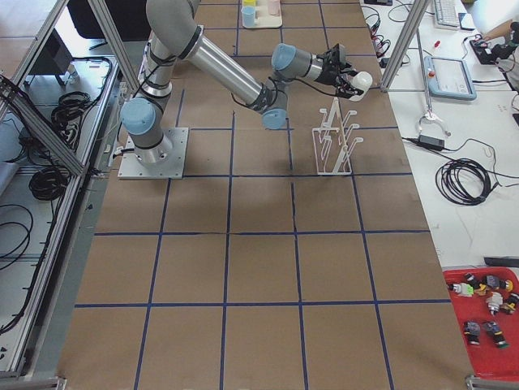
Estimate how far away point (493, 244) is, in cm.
110.3
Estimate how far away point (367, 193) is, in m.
1.135
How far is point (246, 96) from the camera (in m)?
0.880
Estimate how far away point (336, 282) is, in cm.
97.6
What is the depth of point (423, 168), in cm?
128.2
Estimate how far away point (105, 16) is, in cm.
110.4
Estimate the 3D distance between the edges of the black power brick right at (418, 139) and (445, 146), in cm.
11.8
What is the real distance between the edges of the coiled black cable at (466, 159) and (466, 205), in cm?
21.2
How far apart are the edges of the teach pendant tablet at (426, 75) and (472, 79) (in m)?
0.228
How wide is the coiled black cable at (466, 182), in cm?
22.6
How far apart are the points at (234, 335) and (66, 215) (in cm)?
147.1
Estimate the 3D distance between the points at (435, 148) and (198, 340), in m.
1.227
